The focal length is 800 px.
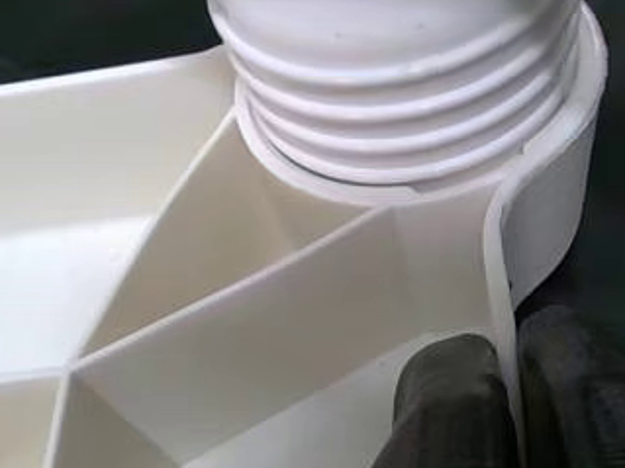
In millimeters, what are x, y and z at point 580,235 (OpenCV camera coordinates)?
(46, 0, 134)

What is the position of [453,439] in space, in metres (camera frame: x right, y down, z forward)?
(0.013, 0.019, 0.070)

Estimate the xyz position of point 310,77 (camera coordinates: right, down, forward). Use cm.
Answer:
(0.0, -2.1, 11.1)

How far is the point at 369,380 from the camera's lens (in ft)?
0.444

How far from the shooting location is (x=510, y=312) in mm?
88

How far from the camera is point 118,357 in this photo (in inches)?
4.49

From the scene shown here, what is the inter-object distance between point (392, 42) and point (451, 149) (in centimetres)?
1.6

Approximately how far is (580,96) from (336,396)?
64mm

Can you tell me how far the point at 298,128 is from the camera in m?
0.121

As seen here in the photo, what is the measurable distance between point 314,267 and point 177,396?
2.8 cm

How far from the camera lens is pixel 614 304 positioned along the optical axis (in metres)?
0.129

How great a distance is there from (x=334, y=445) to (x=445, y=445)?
2.58 inches

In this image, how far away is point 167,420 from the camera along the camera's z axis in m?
0.123

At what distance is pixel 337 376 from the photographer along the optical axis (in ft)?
0.450

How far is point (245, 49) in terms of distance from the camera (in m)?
0.116

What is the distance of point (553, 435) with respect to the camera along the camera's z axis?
6.4 centimetres

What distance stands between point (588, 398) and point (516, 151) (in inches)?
1.89
